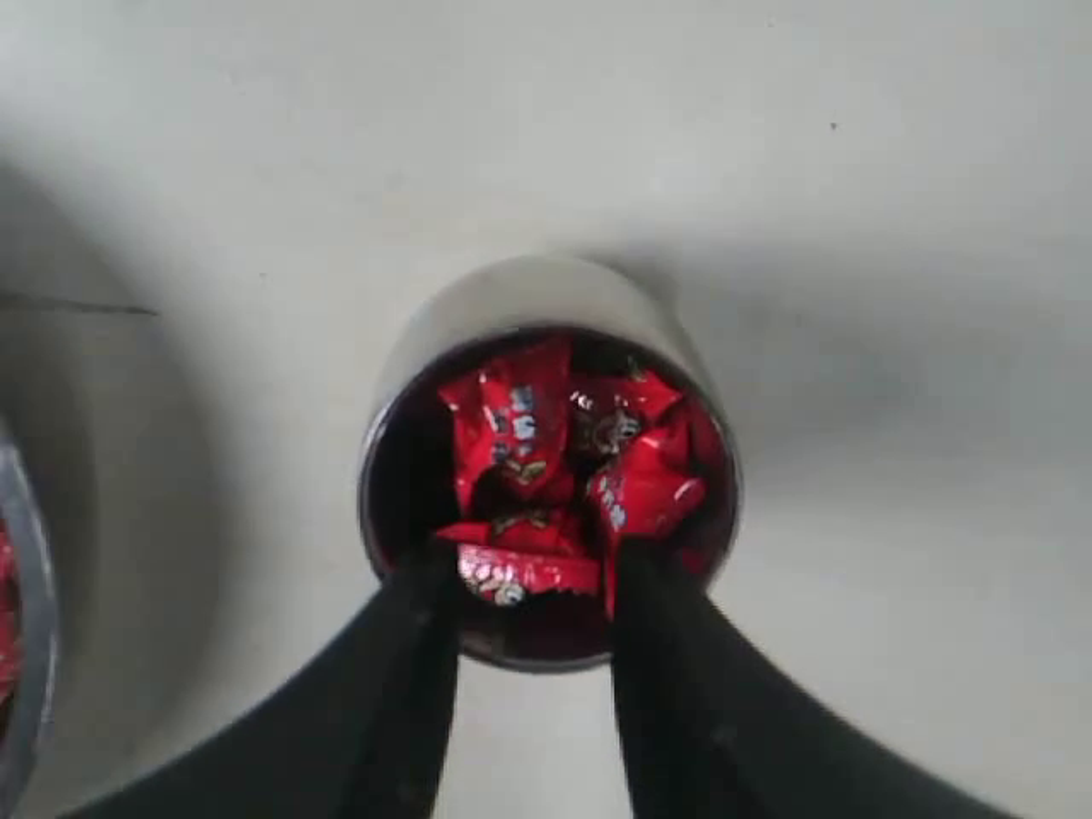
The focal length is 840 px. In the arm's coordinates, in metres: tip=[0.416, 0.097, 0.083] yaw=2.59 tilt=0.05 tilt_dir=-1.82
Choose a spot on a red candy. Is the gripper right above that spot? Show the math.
Red candy: pixel (509, 408)
Spot straight below the gripper: (539, 491)
Error right in the picture ≈ -0.006 m
Error up in the picture ≈ 0.017 m
Picture right, in the arm's axes = (cos(yaw), sin(yaw)) = (cos(2.59), sin(2.59)) = (-0.852, 0.524)
Picture up, in the arm's axes = (-sin(yaw), cos(yaw)) = (-0.524, -0.852)
Move = error right * picture right + error up * picture up = -0.006 * (-0.852, 0.524) + 0.017 * (-0.524, -0.852) = (-0.004, -0.018) m
Target = tip + move = (0.416, 0.097) + (-0.004, -0.018) = (0.412, 0.079) m
Length of the move = sqrt((-0.004)^2 + (-0.018)^2) = 0.018 m
Lined up (within 0.02 m)? 0.018 < 0.02, so yes
